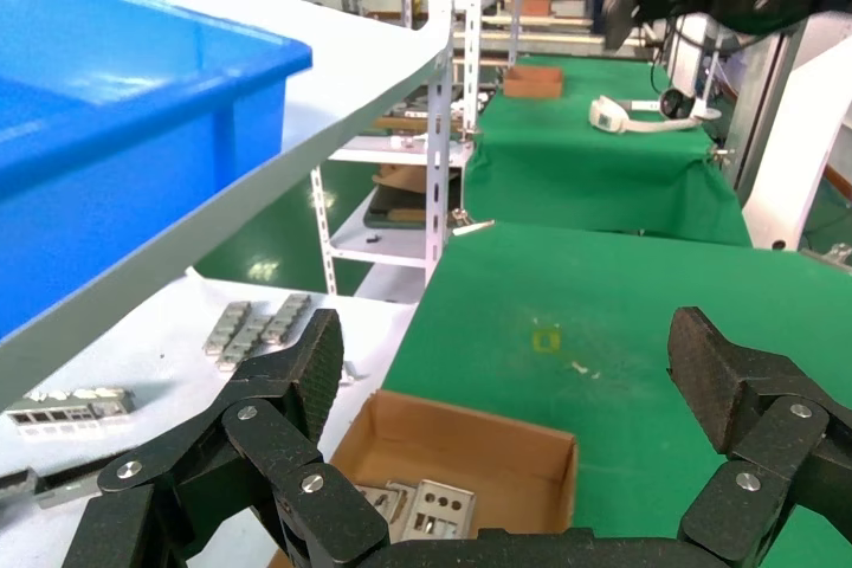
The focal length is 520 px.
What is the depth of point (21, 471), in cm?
54.6
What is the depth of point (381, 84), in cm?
44.7
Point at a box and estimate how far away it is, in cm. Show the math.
Pixel: (535, 82)
Opposite edges: (504, 81), (562, 81)
Apparent size = 562 - 504 = 58 px
Physical size ≈ 18.2 cm
Depth = focal length * physical size / apparent size = 520 * 18.2 / 58 = 163.2 cm
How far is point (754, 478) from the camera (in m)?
0.084
